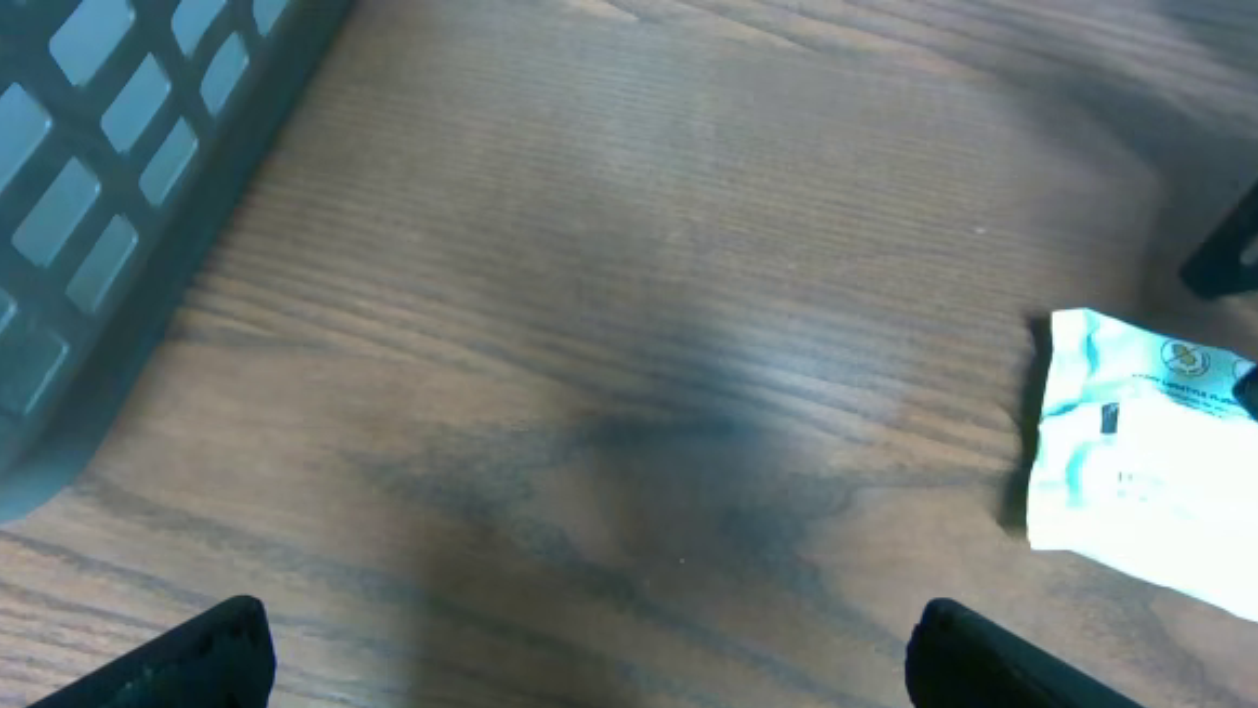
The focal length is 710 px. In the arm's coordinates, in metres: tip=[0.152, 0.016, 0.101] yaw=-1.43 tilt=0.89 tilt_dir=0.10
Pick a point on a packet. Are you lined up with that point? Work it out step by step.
Packet: pixel (1150, 494)
Spot straight below the gripper: (560, 680)
Offset right in the picture ≈ 0.175 m
Offset up in the picture ≈ 0.053 m
Picture right, in the arm's axes = (cos(yaw), sin(yaw)) = (cos(-1.43), sin(-1.43)) = (0.140, -0.990)
Picture up, in the arm's axes = (-sin(yaw), cos(yaw)) = (0.990, 0.140)
Move = offset right * picture right + offset up * picture up = 0.175 * (0.140, -0.990) + 0.053 * (0.990, 0.140) = (0.077, -0.166) m
New position = tip + move = (0.152, 0.016) + (0.077, -0.166) = (0.229, -0.150) m
Distance to move = sqrt(0.077^2 + (-0.166)^2) = 0.183 m
Lined up (within 0.02 m)? 0.183 >= 0.02, so no
